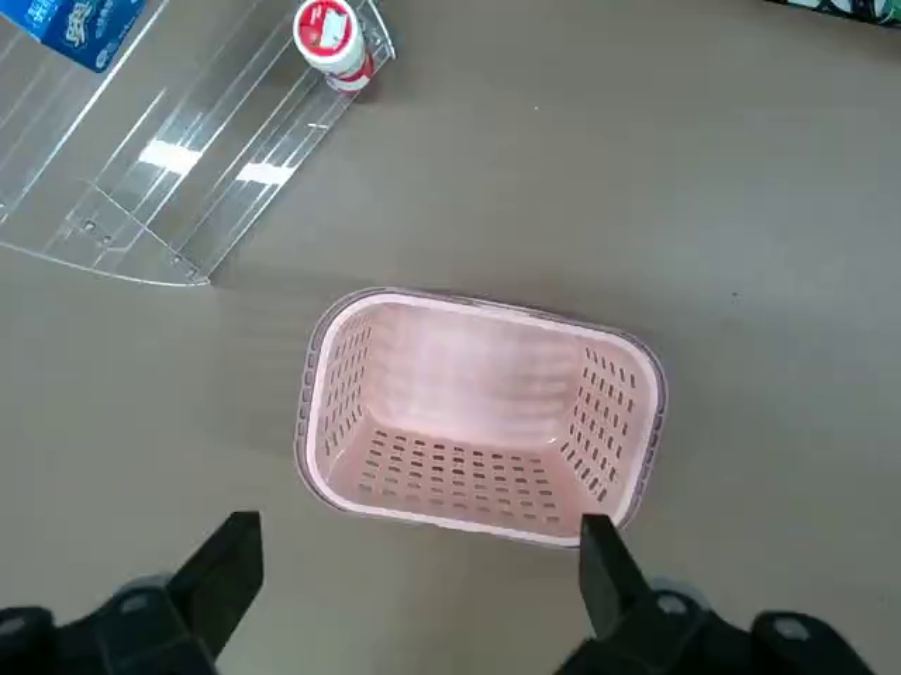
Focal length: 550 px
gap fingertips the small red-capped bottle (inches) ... 17.0
